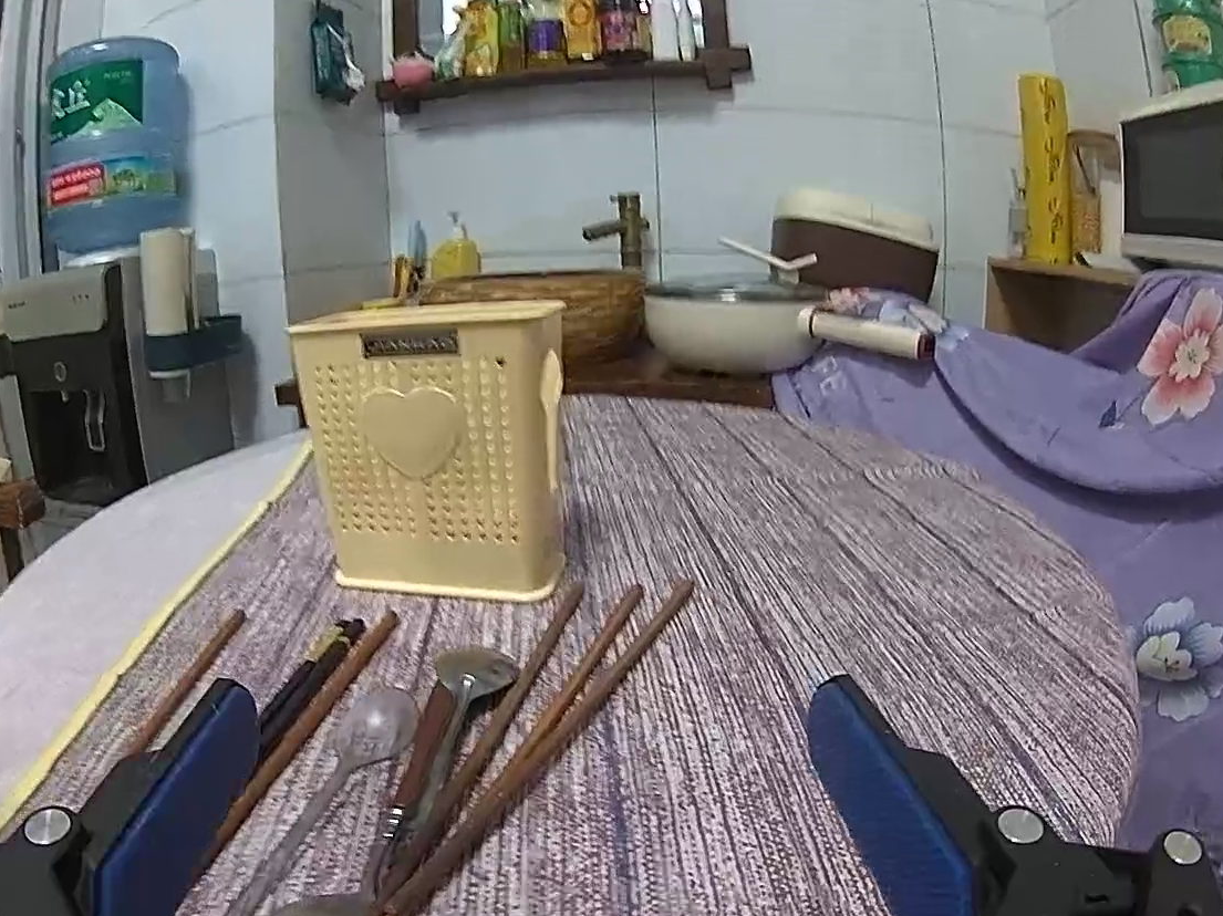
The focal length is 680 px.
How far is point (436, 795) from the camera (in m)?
0.225
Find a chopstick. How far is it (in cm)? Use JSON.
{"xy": [538, 750], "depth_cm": 24.9}
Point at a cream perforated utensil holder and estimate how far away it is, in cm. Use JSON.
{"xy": [433, 406], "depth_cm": 34.2}
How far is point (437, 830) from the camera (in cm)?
21.1
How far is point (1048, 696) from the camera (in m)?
0.233
